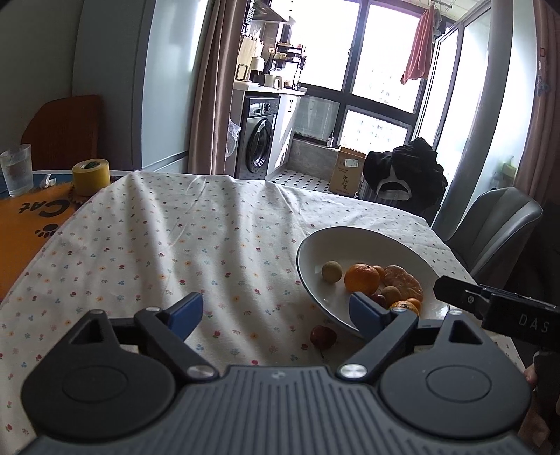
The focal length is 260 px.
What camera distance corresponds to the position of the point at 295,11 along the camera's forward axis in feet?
6.041

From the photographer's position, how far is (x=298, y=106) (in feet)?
8.550

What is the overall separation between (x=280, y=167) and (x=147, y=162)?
1.949m

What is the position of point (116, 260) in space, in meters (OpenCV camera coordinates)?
(-0.201, 0.034, 0.281)

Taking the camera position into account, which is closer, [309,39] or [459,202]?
[459,202]

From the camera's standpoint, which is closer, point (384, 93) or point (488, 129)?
point (488, 129)

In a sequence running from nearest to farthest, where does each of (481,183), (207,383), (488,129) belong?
(207,383) → (488,129) → (481,183)

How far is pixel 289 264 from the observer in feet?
1.117

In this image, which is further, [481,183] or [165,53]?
[481,183]

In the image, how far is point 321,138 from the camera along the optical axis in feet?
9.317

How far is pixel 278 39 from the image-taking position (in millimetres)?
2316

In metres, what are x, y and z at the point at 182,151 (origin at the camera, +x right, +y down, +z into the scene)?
(-0.446, -0.388, 1.130)

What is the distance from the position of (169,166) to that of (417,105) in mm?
2479

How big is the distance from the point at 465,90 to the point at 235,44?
1506mm

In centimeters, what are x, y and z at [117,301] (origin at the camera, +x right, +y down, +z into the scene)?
(-16.8, 7.3, 23.1)

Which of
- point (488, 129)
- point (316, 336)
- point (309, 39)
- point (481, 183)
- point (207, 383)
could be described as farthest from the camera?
point (309, 39)

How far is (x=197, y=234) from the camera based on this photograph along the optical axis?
360 mm

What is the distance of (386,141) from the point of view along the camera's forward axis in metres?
2.592

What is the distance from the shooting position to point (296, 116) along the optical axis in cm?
269.4

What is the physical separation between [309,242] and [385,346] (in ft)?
0.870

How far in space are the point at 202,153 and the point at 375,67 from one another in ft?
7.175

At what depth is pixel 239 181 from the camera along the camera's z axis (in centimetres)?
53.4

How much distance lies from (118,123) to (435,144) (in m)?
2.034
